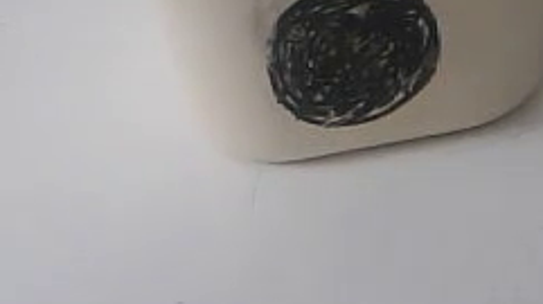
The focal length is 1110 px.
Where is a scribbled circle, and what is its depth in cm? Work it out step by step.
Location: (354, 46)
Edge pixels: (270, 82), (436, 24)
Size in pixels = √((436 − 270)² + (82 − 24)²) = 176 px
Physical size ≈ 6.9 cm
Distance = focal length × physical size / size in pixels = 1110 × 6.9 / 176 = 43.5 cm
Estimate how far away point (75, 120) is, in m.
0.53
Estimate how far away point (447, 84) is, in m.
0.45
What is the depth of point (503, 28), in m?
0.44
